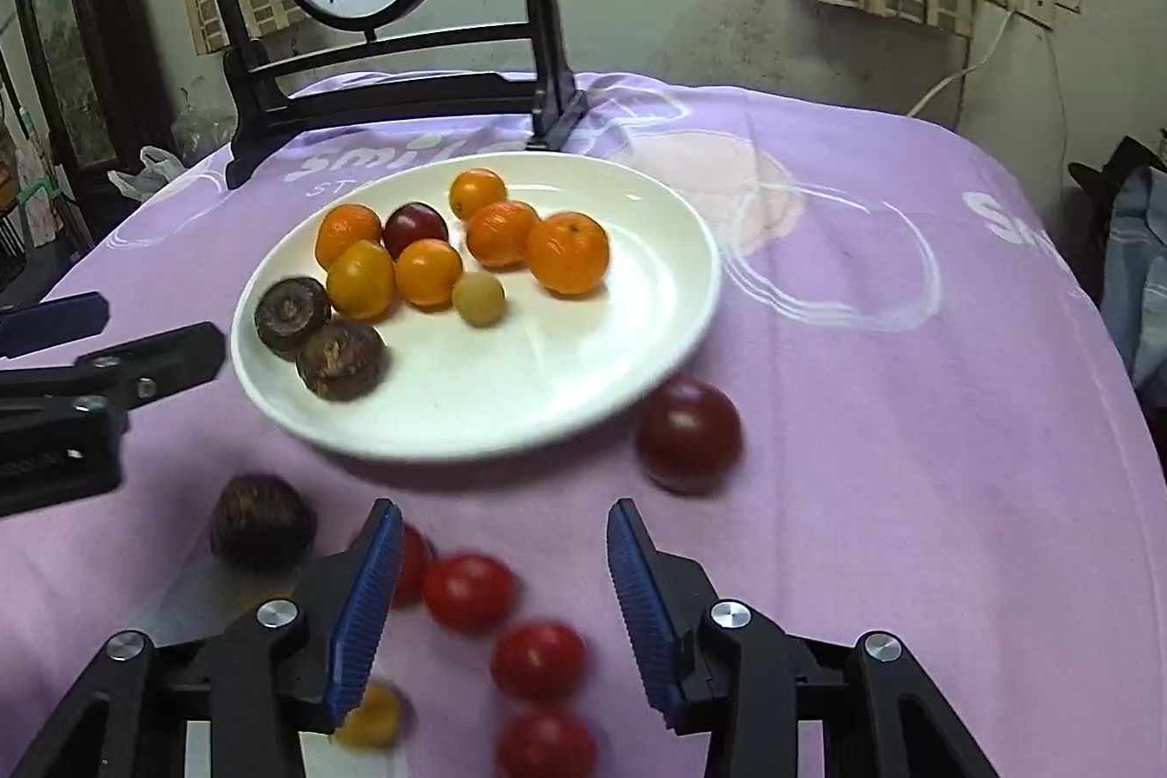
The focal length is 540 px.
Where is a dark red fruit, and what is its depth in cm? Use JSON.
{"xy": [688, 433], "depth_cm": 18.0}
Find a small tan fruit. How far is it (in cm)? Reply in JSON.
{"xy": [478, 299], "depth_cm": 26.0}
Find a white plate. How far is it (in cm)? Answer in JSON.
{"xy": [591, 377], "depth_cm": 23.5}
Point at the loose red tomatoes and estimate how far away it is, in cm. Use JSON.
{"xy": [470, 591], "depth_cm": 16.1}
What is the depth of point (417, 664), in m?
0.166
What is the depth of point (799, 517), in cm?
17.9
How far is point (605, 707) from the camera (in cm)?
14.8
